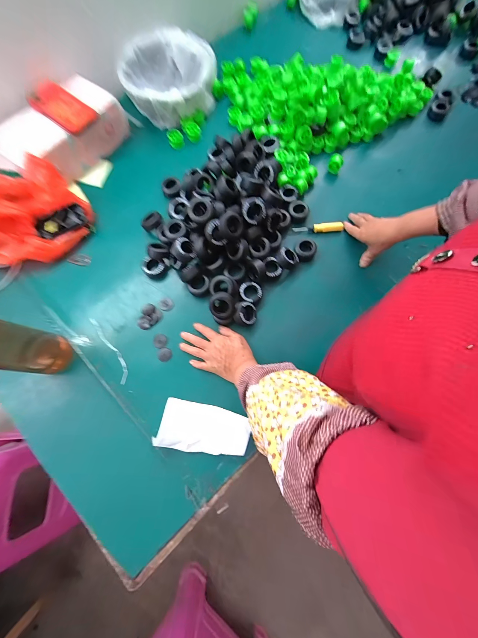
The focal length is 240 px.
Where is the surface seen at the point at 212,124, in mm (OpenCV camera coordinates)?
(-74, -548, 675)

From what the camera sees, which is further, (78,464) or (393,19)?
(393,19)

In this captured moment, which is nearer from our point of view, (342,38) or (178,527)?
(178,527)

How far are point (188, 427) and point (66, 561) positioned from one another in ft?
3.79

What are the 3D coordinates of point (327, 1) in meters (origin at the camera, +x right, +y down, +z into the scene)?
(0.306, -1.094, 0.826)

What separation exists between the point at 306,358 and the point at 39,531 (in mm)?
994

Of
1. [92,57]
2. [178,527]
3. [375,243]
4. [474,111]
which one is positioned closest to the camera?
[178,527]

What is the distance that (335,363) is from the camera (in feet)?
1.17

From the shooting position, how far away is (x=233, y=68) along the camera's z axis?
71.9cm

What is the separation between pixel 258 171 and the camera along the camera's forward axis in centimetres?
52.9

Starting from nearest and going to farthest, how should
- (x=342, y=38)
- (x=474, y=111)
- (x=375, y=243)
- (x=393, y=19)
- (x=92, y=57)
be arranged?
(x=375, y=243)
(x=92, y=57)
(x=474, y=111)
(x=393, y=19)
(x=342, y=38)

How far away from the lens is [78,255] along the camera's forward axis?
0.54 meters

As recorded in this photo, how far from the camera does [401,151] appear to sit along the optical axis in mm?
652

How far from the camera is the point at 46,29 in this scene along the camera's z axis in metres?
0.52

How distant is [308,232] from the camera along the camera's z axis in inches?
22.36

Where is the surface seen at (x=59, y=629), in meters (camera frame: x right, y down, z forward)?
(-0.730, 1.261, 0.972)

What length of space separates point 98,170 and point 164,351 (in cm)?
51.9

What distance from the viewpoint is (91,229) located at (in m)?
0.56

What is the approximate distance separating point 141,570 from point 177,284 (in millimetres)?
506

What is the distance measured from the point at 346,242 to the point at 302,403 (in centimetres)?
46.7

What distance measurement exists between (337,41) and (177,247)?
3.579ft

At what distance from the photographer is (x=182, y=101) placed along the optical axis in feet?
1.97

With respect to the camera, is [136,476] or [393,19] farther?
[393,19]
